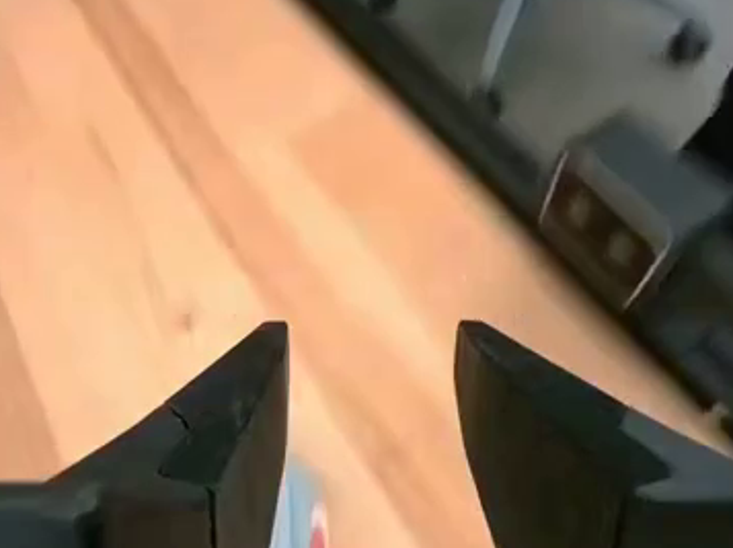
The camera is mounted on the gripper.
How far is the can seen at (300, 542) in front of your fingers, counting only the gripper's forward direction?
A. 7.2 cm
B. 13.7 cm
A.

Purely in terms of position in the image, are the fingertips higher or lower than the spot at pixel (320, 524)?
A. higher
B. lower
A.

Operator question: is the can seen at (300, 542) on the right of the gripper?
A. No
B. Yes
A.

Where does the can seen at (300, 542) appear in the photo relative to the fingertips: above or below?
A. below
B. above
A.

